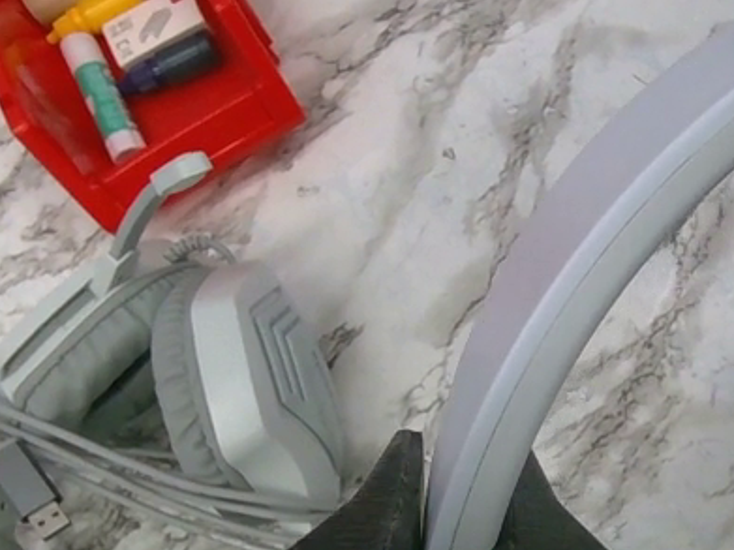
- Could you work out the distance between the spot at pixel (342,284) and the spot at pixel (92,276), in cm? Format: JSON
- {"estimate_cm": 12.3}
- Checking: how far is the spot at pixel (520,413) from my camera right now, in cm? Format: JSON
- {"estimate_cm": 8.8}
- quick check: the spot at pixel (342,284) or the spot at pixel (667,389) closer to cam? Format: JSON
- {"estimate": "spot at pixel (667,389)"}
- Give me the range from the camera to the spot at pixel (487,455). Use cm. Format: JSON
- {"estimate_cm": 8.8}
